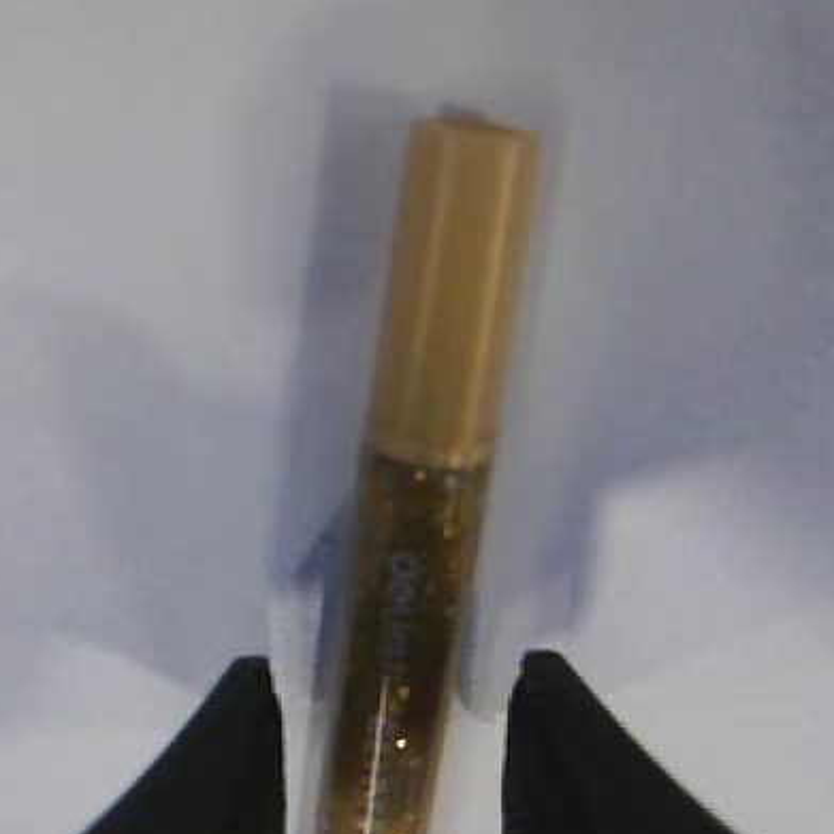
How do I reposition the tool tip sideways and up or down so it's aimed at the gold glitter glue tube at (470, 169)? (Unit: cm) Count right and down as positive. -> (1, -6)
